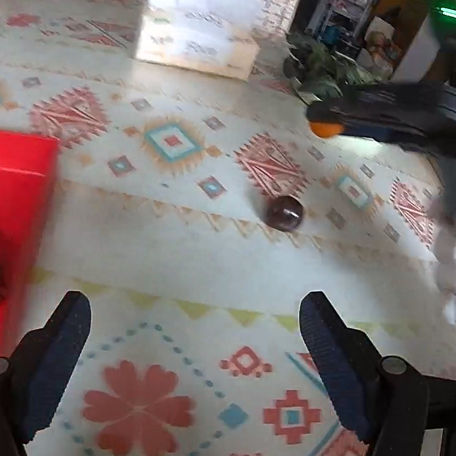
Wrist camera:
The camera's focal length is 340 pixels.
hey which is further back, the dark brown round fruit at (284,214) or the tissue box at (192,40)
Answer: tissue box
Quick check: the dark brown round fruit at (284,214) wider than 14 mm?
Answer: yes
